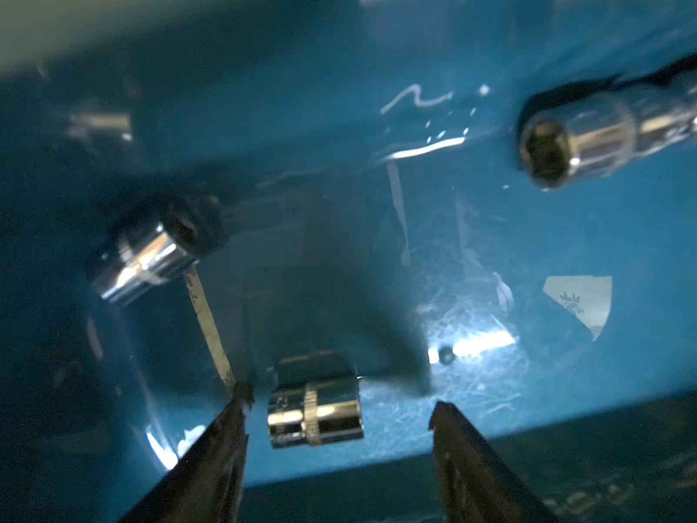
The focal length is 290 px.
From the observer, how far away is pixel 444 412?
0.09m

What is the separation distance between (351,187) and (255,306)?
47mm

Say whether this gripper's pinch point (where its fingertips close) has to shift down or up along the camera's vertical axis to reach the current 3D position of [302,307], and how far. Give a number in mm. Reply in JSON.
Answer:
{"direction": "up", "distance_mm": 34}

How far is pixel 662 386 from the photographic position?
0.11 metres

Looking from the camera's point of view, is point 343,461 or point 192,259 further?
point 343,461

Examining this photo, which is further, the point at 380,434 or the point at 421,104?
the point at 380,434

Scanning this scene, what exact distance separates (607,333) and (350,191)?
0.324ft

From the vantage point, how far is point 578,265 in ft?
0.32

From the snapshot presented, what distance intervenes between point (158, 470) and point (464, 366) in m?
0.12

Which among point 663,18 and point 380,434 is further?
point 380,434

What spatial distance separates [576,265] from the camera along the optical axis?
0.10 metres

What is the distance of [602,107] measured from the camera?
0.08m

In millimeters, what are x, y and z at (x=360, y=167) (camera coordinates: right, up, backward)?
(3, 26, -85)

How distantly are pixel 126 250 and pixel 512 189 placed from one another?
113mm

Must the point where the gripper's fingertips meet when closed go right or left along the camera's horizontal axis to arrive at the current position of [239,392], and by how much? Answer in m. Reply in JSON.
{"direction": "left", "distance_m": 0.034}

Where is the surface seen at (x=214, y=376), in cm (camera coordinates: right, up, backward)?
(-4.7, -3.7, -10.0)

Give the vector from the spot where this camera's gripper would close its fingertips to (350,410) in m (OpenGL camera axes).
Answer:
(0.005, 0.002, -0.001)

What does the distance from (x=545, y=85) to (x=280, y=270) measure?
3.54 inches

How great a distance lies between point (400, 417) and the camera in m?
0.11

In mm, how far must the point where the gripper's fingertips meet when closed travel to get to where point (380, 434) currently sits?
24

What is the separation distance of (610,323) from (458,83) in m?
0.09

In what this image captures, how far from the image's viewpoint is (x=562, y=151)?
8.1 centimetres

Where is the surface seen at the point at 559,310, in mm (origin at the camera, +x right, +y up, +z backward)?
(70, -15, -101)

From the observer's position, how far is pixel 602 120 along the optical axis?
0.257 ft

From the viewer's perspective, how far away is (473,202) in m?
0.09
